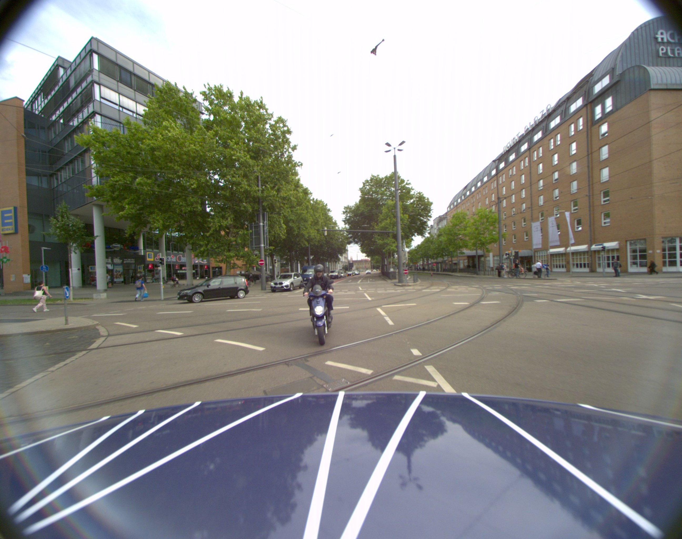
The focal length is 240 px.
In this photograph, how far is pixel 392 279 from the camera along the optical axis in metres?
28.9

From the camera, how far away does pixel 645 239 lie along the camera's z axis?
84.6 ft

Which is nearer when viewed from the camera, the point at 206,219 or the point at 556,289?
the point at 556,289

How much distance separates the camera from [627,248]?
1098 inches

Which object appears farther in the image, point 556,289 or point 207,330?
point 556,289

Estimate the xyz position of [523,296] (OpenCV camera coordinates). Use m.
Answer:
(9.37, 1.24, 12.38)

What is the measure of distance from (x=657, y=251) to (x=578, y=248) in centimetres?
870

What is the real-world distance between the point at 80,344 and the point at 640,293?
22.5m

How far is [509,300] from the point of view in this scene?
1103 cm

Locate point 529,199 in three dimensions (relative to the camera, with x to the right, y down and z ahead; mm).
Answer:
(34754, -13472, 44412)

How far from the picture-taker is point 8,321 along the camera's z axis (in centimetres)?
1061

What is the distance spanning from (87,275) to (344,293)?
38518 mm

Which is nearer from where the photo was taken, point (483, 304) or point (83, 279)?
point (483, 304)

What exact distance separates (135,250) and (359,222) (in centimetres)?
4089

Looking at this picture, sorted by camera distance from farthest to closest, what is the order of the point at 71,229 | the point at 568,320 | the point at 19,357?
the point at 71,229 > the point at 568,320 > the point at 19,357

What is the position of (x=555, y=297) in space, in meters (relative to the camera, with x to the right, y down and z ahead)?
(10.29, 1.22, 11.56)

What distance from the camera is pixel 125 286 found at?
34.4 meters

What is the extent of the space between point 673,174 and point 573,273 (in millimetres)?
13516

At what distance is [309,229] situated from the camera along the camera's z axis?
117 ft

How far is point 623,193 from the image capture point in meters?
27.9

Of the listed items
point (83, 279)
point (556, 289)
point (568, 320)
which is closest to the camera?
point (568, 320)

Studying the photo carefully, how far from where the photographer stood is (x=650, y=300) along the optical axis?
32.1ft

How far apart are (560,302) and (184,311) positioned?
16573mm
